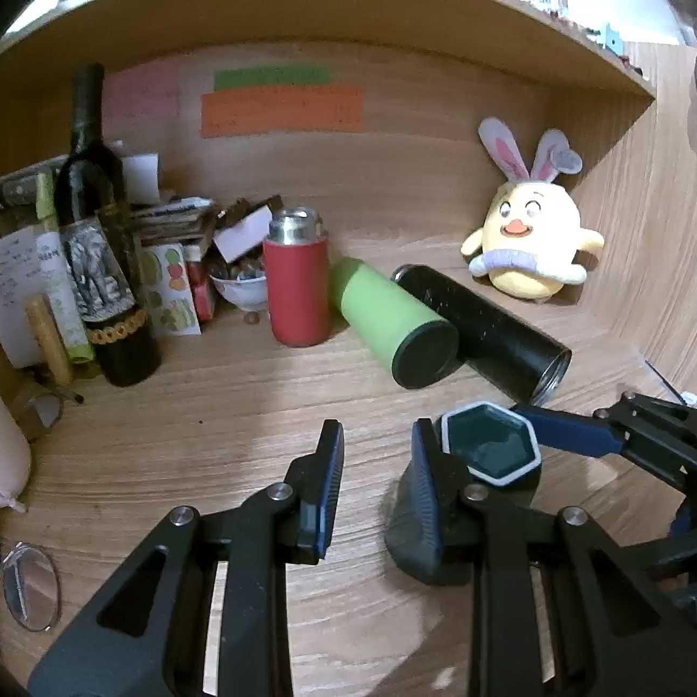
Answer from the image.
<question>Which direction, right or left as seen in the image, should the plush chick be nudged to get it closer to the red flask?</question>
<answer>left</answer>
<question>Should I tell a person facing the camera to turn to their right from the green tumbler to find the wine bottle seen at column 118, row 323?</question>
<answer>yes</answer>
<question>For a person facing the camera, which one is on their left, the green tumbler or the red flask?</question>
<answer>the green tumbler</answer>
<question>If the image centre were the origin and the x-axis pointed left, would the wine bottle seen at column 118, row 323's x value be positive or negative?</question>
<answer>positive</answer>
<question>Which of the green tumbler or the plush chick would a ball rolled straight from the camera at constant speed take longer to hit, if aimed at each in turn?</question>
<answer>the plush chick</answer>
<question>Suppose the plush chick gets nudged to the left in the picture; would it end up more centred?</question>
<answer>yes</answer>
